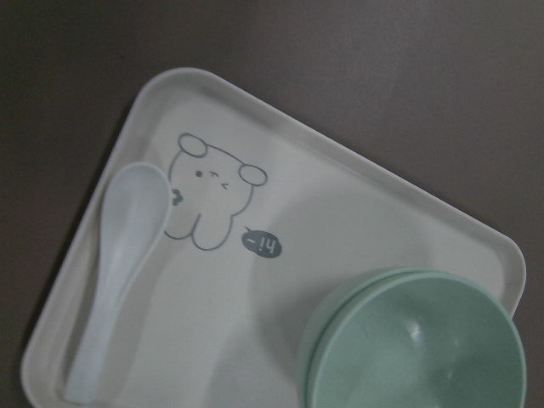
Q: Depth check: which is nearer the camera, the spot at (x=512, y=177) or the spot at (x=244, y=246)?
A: the spot at (x=244, y=246)
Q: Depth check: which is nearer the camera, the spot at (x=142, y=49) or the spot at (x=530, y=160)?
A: the spot at (x=142, y=49)
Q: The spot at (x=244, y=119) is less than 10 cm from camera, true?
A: no
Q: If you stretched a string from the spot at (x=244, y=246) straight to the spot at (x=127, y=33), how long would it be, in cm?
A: roughly 14.6 cm
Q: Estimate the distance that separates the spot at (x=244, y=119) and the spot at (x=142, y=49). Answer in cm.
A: roughly 7.2 cm
